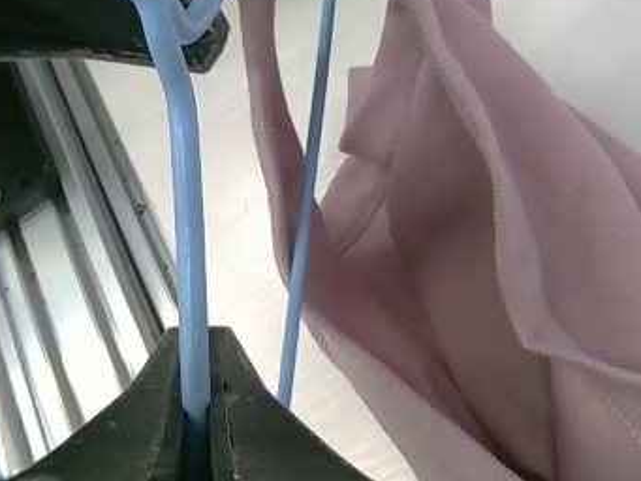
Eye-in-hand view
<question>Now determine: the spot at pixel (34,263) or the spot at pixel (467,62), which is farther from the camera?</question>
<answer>The spot at pixel (34,263)</answer>
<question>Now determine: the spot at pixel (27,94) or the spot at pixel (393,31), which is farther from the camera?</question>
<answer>The spot at pixel (27,94)</answer>
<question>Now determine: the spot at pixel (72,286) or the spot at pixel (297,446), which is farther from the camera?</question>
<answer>The spot at pixel (72,286)</answer>
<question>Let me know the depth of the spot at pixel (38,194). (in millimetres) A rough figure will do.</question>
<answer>Around 356 mm</answer>
